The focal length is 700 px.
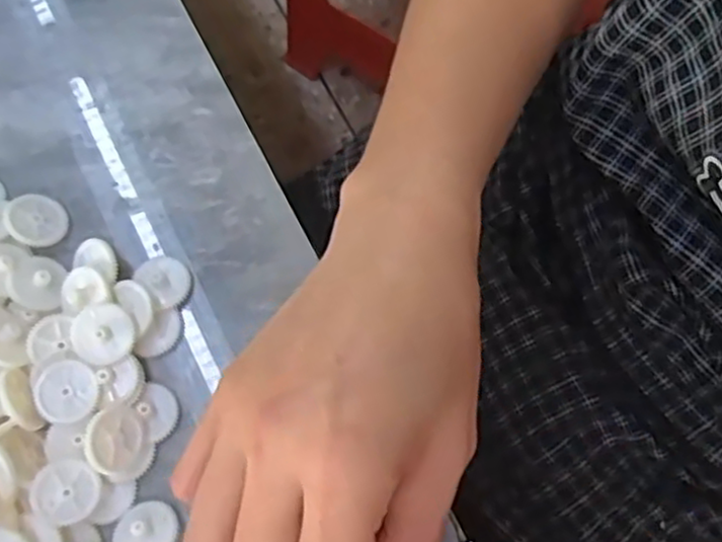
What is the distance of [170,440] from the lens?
24.8cm

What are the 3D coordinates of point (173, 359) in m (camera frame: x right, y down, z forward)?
(-0.068, 0.032, 0.255)

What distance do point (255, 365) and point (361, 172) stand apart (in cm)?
7.8

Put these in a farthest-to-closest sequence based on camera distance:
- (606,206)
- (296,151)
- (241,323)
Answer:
(296,151) → (606,206) → (241,323)

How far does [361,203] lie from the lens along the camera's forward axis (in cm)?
23.4

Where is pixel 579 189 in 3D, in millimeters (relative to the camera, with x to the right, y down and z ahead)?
(112, -41, 364)

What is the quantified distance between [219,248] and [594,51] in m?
0.168

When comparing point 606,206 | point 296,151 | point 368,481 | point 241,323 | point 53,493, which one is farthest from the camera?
point 296,151

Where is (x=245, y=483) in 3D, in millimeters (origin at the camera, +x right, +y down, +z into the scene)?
(-32, 59, 195)

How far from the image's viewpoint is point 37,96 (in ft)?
0.934

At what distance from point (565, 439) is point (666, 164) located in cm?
13.4

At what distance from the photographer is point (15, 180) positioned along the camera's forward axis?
0.902 feet

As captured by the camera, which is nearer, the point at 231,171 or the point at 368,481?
the point at 368,481

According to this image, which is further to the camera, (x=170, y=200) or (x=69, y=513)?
(x=170, y=200)

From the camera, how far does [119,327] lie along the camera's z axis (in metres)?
0.244

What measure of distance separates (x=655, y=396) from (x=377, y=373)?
0.211 meters

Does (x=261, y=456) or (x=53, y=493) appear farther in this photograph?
(x=53, y=493)

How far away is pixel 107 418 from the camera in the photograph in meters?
0.232

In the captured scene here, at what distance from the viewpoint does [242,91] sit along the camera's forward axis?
3.657 ft

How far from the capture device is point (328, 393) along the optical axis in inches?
7.38

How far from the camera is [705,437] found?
1.104 ft

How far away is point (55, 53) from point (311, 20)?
2.683ft

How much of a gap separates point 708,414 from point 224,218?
0.239 m
